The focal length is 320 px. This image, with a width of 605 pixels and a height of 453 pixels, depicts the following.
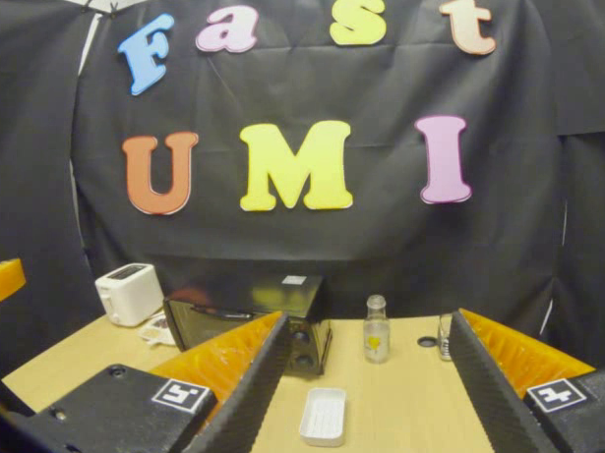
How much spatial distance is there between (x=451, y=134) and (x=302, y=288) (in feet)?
2.17

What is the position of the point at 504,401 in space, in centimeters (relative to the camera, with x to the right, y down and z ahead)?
(5.7, 6.5, 6.7)

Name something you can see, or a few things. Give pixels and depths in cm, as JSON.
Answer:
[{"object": "oven", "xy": [230, 316], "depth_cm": 60.3}, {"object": "white rectangular tray", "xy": [324, 416], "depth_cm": 46.3}]

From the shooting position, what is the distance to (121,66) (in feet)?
2.95

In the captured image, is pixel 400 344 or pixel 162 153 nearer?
pixel 400 344

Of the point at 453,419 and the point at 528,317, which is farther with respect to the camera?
the point at 528,317

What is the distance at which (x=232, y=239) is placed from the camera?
1.00m

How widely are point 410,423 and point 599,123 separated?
953 mm

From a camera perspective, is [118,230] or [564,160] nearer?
[564,160]

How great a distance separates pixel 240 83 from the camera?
92.5cm

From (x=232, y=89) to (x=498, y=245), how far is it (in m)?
1.04

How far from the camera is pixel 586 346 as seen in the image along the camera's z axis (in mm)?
573

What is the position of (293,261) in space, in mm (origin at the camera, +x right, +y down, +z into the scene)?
(-30, 127, 982)

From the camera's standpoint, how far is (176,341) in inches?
26.26

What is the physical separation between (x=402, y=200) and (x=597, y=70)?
77.1 cm

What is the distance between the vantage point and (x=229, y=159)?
96.5 cm

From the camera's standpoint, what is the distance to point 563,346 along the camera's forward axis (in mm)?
691

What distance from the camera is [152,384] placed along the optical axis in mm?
78
